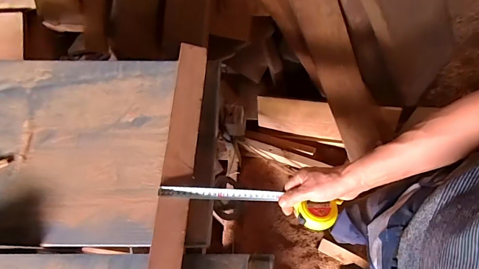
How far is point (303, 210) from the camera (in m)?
0.538
